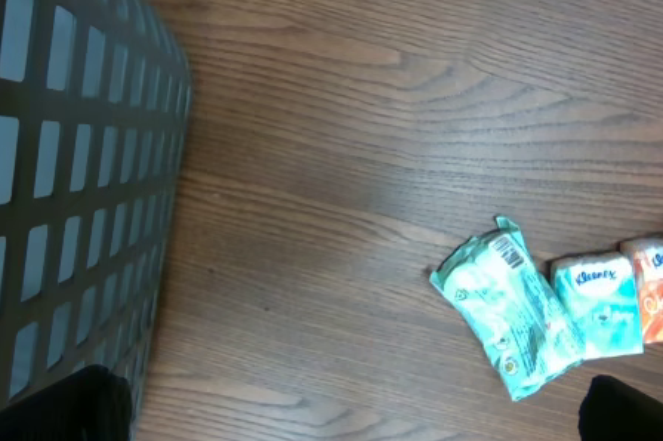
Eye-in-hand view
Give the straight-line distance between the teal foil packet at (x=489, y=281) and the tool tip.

My estimate: 282 mm.

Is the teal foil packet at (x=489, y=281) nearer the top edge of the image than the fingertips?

Yes.

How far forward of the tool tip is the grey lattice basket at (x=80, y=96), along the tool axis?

About 104 mm.

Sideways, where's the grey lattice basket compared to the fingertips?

About 97 mm left, I think.

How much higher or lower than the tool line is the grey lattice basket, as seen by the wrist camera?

Move 39 mm up.

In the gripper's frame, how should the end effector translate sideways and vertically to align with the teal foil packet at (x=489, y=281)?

It's 102 mm right and 122 mm down in the gripper's frame.

